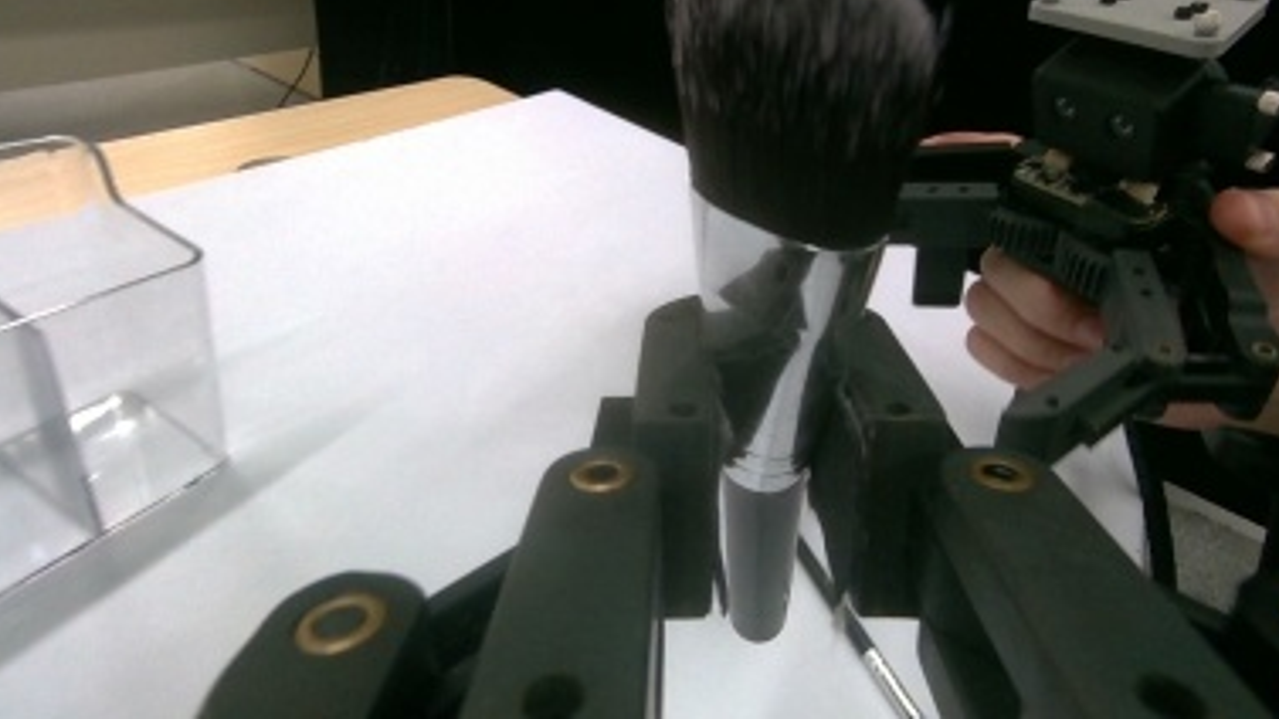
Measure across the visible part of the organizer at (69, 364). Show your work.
Real size ~ 11.5 cm
Opposite edges: (96, 150), (96, 537)
Size in pixels = 537 - 150 = 387 px
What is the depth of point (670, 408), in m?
0.077
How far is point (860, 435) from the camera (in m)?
0.077
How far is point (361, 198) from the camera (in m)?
0.418
